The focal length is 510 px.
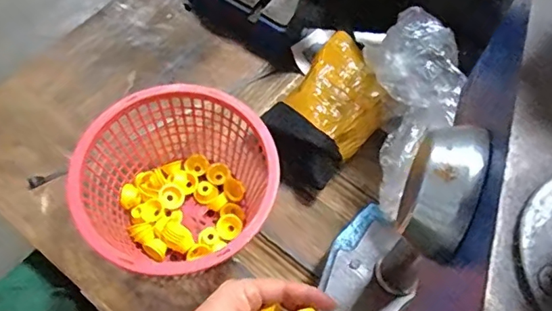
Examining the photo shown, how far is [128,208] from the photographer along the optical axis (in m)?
0.50

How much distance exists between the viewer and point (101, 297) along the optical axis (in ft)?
1.57

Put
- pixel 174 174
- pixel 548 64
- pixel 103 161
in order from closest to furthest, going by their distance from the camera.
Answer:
1. pixel 548 64
2. pixel 103 161
3. pixel 174 174

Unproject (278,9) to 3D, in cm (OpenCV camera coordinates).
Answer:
(0.3, -17.0, 58.8)

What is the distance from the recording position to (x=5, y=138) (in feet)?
1.81

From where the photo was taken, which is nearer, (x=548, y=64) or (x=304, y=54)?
(x=548, y=64)

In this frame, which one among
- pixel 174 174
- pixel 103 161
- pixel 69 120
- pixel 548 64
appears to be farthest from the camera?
pixel 69 120

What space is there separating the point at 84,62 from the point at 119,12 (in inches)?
3.34

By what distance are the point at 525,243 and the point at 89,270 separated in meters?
0.44

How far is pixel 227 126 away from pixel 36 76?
0.800 ft

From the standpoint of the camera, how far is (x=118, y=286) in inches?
19.06

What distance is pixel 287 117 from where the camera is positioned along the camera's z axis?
510 mm

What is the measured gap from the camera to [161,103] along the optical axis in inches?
18.54

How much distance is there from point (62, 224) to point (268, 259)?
0.21 meters

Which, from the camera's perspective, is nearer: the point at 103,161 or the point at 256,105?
the point at 103,161

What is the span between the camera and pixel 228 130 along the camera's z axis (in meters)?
0.49

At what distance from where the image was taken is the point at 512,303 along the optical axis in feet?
0.41

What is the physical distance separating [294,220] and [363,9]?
9.18 inches

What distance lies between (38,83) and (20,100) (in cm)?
2.7

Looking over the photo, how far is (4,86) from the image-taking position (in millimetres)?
560

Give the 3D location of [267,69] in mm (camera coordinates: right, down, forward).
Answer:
(-10, -102, 603)

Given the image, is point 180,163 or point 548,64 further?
point 180,163

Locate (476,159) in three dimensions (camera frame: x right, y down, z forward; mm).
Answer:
(63, 1, 159)
